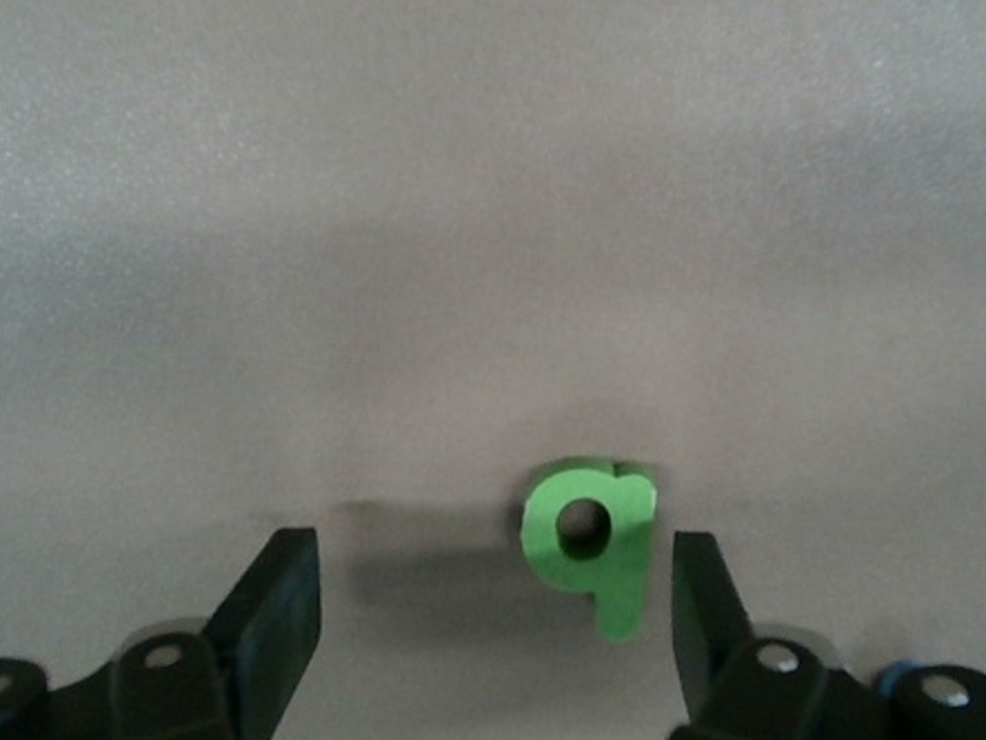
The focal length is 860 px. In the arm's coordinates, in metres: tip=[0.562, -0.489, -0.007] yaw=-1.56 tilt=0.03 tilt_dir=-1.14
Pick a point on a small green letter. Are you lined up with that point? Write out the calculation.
Small green letter: at (587, 552)
Going straight down, the gripper lands at: (492, 597)
Gap right in the image ≈ 0.018 m
Gap up in the image ≈ 0.010 m
Image right, in the arm's axes = (cos(yaw), sin(yaw)) = (cos(-1.56), sin(-1.56)) = (0.011, -1.000)
Image up, in the arm's axes = (-sin(yaw), cos(yaw)) = (1.000, 0.011)
Move = gap right × image right + gap up × image up = 0.018 × (0.011, -1.000) + 0.010 × (1.000, 0.011) = (0.010, -0.018) m
Target = tip + move = (0.562, -0.489) + (0.010, -0.018) = (0.572, -0.507) m
Length of the move = √(0.010² + (-0.018)²) = 0.021 m
Lined up (within 0.02 m)? 0.021 ≥ 0.02, so no
